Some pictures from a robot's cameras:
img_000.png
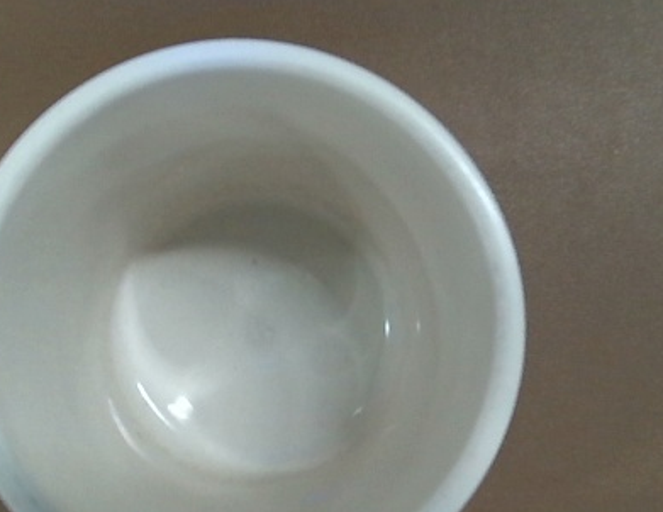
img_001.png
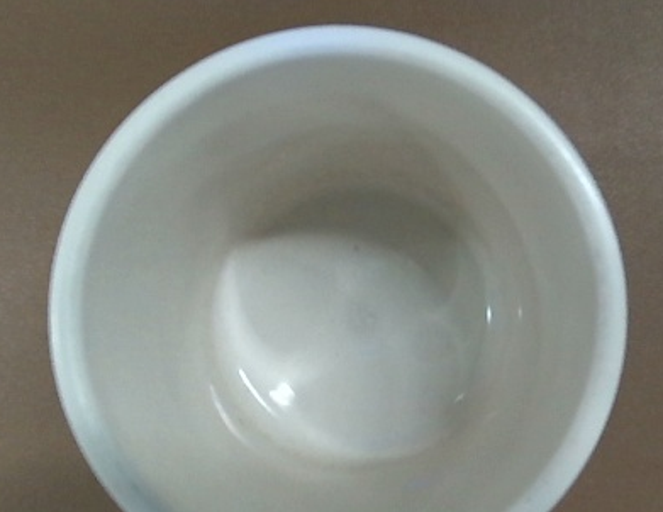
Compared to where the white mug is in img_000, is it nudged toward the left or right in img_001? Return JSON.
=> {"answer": "right"}
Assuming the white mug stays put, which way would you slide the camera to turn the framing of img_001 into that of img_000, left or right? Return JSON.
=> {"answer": "right"}
